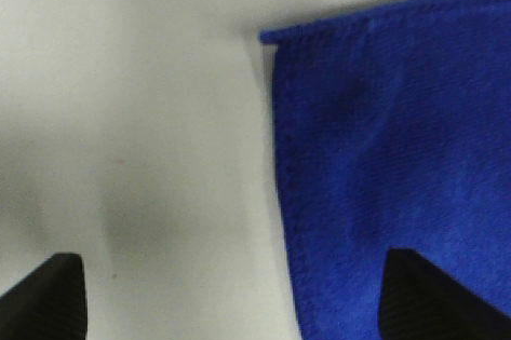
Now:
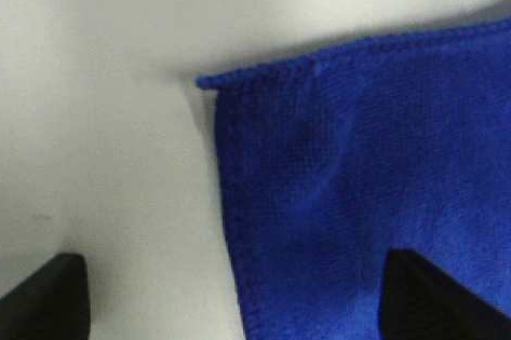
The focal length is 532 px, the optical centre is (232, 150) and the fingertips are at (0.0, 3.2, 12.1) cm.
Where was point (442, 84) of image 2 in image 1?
[488, 45]
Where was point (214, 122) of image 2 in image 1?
[272, 76]
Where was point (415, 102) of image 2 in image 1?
[462, 61]
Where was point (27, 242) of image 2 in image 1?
[91, 188]
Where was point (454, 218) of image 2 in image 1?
[493, 176]
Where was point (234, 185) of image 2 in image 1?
[288, 137]
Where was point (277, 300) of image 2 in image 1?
[322, 246]
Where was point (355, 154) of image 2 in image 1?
[402, 111]
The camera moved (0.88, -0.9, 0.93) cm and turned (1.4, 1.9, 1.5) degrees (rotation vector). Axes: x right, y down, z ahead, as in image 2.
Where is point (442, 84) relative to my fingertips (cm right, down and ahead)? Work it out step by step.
In image 1: (488, 45)
Lens distortion: small
Without the rotation = (488, 45) rotated by (-1.4, -1.9, -1.5) degrees = (463, 54)
Disparity in y = 54 - 84 = -30 px
Pixels from centre = 54 - 150 = -96 px
Depth = (focal length * move down - pixels from centre * move ahead) / disparity = (532 * (-0.9) - (-96) * 0.93) / (-30) = (-478.8 - (-89.28)) / (-30) = -389.52 / (-30) = 13.0 cm
Right of the camera = (x - centre x) * depth / focal length = (442 - 232) * 13.0 / 532 = 5.1 cm
Down from the camera = (y - centre y) * depth / focal length = (84 - 150) * 13.0 / 532 = -1.6 cm
Offset = (right, down, depth) - fingertips = (5.1, -1.6, 13.0) - (0.0, 3.2, 12.1) = (5.1, -4.8, 0.9) cm
Between the fingers? no
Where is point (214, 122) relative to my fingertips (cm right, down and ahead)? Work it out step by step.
In image 1: (272, 76)
Lens distortion: small
Without the rotation = (272, 76) rotated by (-1.4, -1.9, -1.5) degrees = (252, 89)
Disparity in x = 252 - 214 = 38 px
Pixels from centre = 252 - 232 = 20 px
Depth = (focal length * move right - pixels from centre * move ahead) / disparity = (532 * 0.88 - 20 * 0.93) / 38 = (468.16 - 18.6) / 38 = 449.56 / 38 = 11.8 cm
Right of the camera = (x - centre x) * depth / focal length = (214 - 232) * 11.8 / 532 = -0.4 cm
Down from the camera = (y - centre y) * depth / focal length = (122 - 150) * 11.8 / 532 = -0.6 cm
Offset = (right, down, depth) - fingertips = (-0.4, -0.6, 11.8) - (0.0, 3.2, 12.1) = (-0.4, -3.8, -0.3) cm
Between the fingers? no
